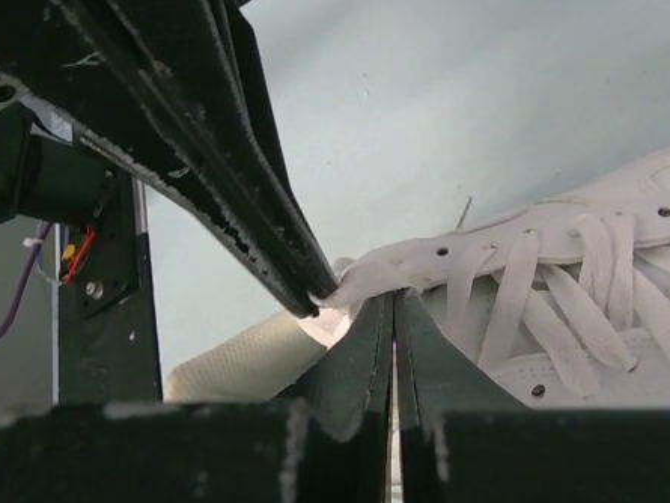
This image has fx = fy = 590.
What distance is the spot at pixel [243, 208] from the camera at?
4.7 inches
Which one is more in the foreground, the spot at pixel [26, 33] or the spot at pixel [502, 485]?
The spot at pixel [502, 485]
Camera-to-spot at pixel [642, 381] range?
5.7 inches
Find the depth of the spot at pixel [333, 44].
14.6 inches
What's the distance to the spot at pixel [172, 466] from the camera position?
1.3 inches
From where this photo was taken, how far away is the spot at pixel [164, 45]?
4.0 inches
